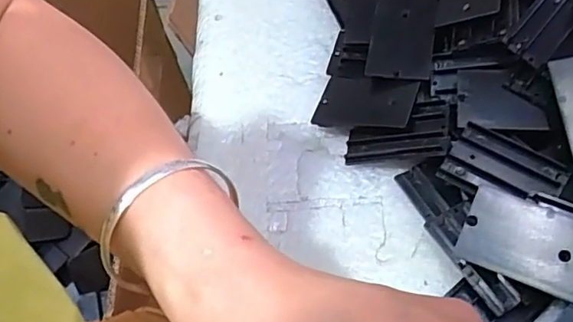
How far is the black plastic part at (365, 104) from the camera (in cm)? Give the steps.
Edges: (318, 102), (413, 104)
Physical size ~ 5.3 cm
Size in the image = sqrt((413 - 318)**2 + (104 - 102)**2) = 95 px
Focal length ~ 570 px
Distance = focal length * physical size / size in the image = 570 * 5.3 / 95 = 31.8 cm
